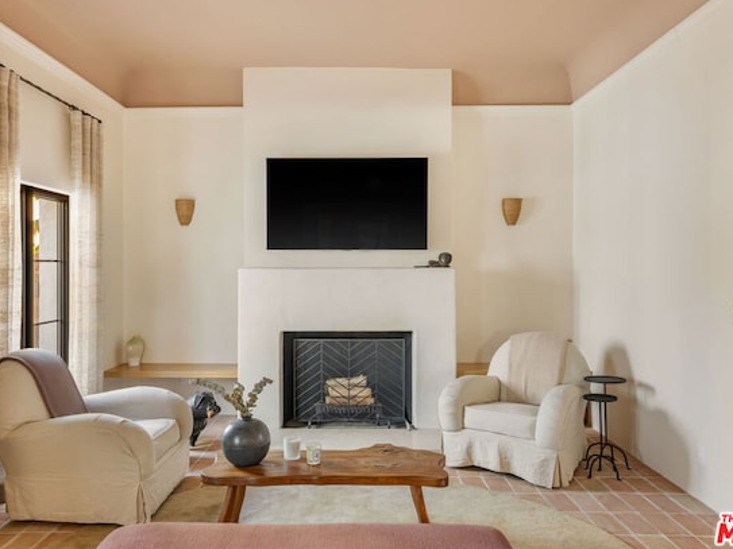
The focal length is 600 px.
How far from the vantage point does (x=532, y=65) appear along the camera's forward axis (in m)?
5.35

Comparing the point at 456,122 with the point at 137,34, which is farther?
the point at 456,122

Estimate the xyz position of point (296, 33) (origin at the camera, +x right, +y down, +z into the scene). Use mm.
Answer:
(-530, -1824, 4536)

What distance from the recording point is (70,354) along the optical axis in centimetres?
446

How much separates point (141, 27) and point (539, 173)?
11.7 feet

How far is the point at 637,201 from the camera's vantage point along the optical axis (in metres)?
4.27

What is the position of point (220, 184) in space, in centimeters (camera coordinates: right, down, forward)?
(-135, -84, 554)

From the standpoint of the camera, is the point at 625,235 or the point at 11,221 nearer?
the point at 11,221

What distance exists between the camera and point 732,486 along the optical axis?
3.22 m

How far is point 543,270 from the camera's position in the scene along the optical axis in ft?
18.2

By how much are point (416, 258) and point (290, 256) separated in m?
1.09

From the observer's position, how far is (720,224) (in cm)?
334

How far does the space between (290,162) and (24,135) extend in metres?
2.02

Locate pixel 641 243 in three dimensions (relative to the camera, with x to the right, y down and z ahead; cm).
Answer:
(189, -21, 422)

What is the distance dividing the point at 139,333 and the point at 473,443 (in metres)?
3.24

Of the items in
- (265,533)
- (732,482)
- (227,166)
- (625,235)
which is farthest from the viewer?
(227,166)

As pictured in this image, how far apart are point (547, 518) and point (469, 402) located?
1049 millimetres

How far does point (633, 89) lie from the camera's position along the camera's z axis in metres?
4.33

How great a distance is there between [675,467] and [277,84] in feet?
13.5

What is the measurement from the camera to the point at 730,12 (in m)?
3.24

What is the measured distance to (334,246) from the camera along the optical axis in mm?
5195

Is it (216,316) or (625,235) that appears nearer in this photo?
(625,235)

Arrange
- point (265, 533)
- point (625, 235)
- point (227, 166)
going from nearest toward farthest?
point (265, 533)
point (625, 235)
point (227, 166)
